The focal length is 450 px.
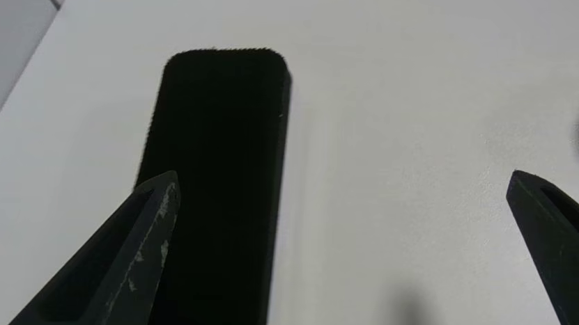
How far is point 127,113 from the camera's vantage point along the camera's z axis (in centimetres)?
22.3

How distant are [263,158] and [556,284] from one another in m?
0.10

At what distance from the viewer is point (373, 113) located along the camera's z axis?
205 mm

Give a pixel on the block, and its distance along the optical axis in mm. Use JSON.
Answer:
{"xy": [228, 172], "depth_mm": 166}

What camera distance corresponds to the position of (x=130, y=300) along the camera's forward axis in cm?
8.5

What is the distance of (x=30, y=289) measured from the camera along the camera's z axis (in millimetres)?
185

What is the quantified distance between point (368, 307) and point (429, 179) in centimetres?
6.0

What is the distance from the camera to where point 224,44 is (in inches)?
9.33

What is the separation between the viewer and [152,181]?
0.11 m

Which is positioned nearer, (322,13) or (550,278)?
(550,278)

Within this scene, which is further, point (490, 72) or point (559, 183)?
point (490, 72)

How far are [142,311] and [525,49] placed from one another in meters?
0.20

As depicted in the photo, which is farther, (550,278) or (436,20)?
(436,20)

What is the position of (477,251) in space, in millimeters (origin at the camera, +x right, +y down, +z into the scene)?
(73, 35, 169)

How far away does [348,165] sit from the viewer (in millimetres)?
194

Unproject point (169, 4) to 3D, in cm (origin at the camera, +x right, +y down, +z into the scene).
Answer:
(-6.6, -8.7, 25.7)

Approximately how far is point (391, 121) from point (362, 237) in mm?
57

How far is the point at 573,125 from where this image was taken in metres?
0.19
